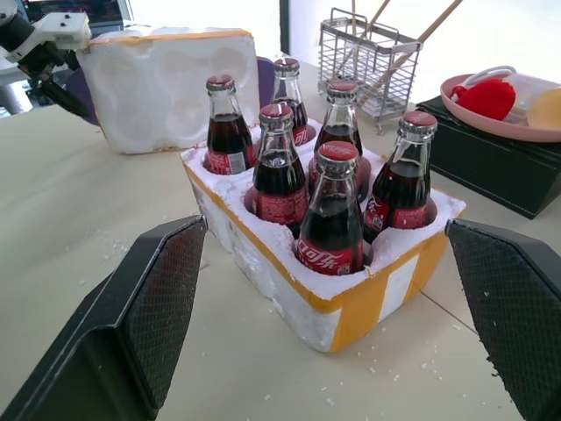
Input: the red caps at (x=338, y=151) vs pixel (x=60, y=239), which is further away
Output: pixel (x=60, y=239)
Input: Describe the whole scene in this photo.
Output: Six glass bottles of dark drink with red labels stand in a white foam box trimmed with yellow-orange tape, on a pale tabletop between two black gripper fingers. Behind them are a wire basket holding sticks, a pink bowl with a red item in it on a dark box, and another robotic gripper by a white foam piece at the upper left.
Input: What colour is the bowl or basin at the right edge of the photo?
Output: Pink.
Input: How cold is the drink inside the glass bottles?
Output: The photo can't show the temperature of the drink.
